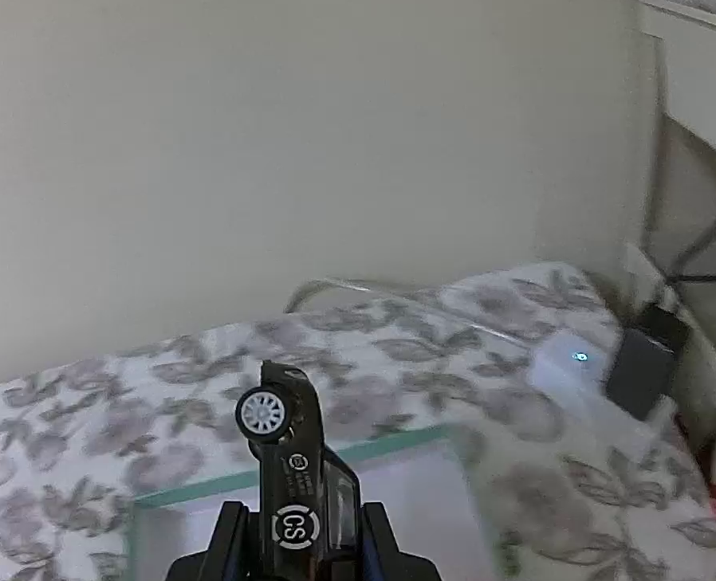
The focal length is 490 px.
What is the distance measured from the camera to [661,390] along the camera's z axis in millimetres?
272

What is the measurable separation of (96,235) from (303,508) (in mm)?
431

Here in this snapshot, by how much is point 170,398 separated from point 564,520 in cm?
34.3

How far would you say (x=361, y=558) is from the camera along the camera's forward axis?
10.0cm

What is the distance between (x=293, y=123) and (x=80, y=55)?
19.8 cm

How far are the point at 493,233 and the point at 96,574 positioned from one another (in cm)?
47.7

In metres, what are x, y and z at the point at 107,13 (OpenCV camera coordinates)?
(-0.194, -0.246, 0.326)

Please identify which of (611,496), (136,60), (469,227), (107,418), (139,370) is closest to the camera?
(611,496)

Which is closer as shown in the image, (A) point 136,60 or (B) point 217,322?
(A) point 136,60

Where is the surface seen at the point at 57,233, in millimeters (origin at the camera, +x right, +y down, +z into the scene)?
(-296, -70, 425)

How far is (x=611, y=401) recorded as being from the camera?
31.0 cm

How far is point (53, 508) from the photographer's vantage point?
1.073ft

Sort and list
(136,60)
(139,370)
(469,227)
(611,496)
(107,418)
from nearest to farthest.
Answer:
(611,496)
(136,60)
(107,418)
(139,370)
(469,227)

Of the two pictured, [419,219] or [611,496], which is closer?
[611,496]

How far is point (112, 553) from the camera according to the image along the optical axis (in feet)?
0.964

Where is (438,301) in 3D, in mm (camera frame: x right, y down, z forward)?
(76, 9, 462)

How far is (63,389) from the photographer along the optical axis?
17.60 inches

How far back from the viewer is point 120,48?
0.346 meters

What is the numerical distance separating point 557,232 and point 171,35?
41.7 centimetres

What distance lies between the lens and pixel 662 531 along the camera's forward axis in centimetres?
25.5

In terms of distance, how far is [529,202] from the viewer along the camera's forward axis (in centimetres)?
47.8

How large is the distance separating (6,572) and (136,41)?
0.465 m
